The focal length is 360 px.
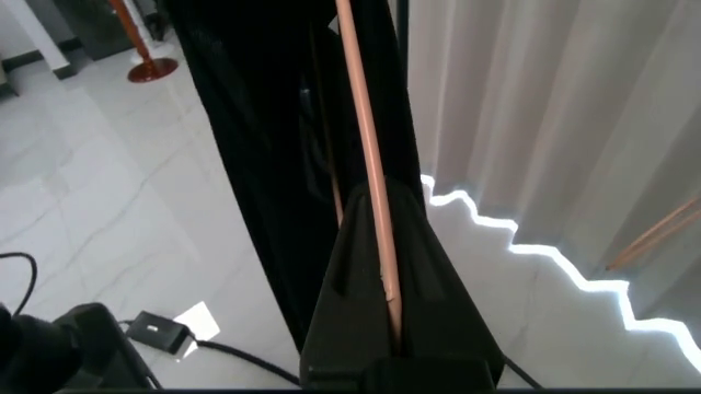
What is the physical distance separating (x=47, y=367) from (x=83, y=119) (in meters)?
2.453

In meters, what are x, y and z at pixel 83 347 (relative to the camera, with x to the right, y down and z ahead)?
(-0.331, 0.189, 0.435)

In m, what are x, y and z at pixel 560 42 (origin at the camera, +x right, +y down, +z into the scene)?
(0.572, -0.418, 0.954)

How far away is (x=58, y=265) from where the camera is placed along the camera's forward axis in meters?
1.491

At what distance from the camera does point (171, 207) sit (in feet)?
5.454

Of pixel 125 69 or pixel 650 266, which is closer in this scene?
pixel 650 266

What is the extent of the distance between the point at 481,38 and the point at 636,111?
18.95 inches

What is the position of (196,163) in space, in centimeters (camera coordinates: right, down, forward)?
(-79.8, -17.1, 185.0)

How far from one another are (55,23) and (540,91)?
11.579 ft

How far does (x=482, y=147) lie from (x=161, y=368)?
138.9 cm

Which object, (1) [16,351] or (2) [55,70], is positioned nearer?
(1) [16,351]

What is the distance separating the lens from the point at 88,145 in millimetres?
2091

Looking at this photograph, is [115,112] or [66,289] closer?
[66,289]

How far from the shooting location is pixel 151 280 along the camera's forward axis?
1.398m

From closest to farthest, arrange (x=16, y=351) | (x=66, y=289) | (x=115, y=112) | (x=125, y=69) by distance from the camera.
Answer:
(x=16, y=351) < (x=66, y=289) < (x=115, y=112) < (x=125, y=69)

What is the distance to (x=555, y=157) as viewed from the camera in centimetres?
114.2

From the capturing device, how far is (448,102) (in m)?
1.346

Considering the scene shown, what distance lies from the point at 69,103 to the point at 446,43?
2619 millimetres

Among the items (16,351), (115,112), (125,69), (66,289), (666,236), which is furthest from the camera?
(125,69)

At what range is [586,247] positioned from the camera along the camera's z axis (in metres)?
1.234

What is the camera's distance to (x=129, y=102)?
2.362 m

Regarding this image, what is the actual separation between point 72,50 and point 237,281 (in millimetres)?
2948

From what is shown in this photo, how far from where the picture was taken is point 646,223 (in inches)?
40.80
